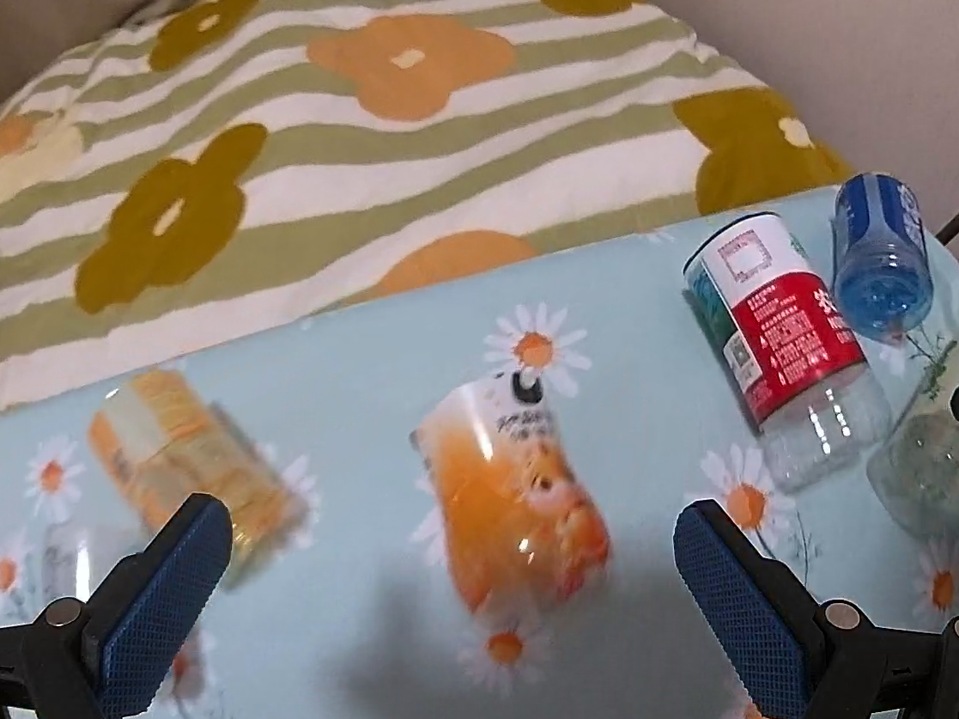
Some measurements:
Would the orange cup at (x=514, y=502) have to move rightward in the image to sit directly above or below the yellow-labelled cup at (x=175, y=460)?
no

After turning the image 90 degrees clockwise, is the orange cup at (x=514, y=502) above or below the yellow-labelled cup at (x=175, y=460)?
below

